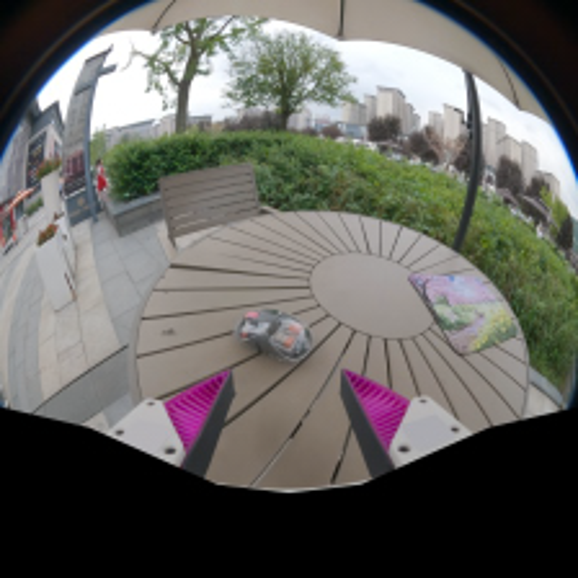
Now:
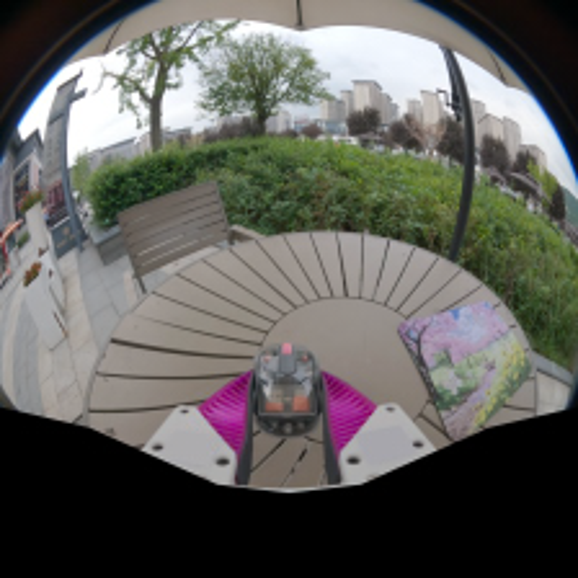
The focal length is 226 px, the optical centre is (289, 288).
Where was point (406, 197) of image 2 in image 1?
[418, 202]
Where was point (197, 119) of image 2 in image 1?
[222, 108]
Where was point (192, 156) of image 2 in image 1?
[216, 142]
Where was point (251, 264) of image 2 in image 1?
[293, 226]
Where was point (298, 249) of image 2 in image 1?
[329, 221]
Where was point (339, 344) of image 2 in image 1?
[366, 278]
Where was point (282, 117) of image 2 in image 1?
[304, 115]
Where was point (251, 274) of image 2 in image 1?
[294, 232]
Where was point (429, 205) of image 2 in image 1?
[438, 212]
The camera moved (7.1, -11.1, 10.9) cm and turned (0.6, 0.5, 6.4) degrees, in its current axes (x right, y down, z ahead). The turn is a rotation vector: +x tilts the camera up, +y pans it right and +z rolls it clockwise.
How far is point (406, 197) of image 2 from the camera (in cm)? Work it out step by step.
Match in image 1: (418, 202)
Lens distortion: too large to triangulate
Depth by eye ≈ 140.8 cm
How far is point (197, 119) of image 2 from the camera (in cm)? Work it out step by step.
Match in image 1: (222, 108)
Lens distortion: too large to triangulate
Depth by eye ≈ 400.8 cm
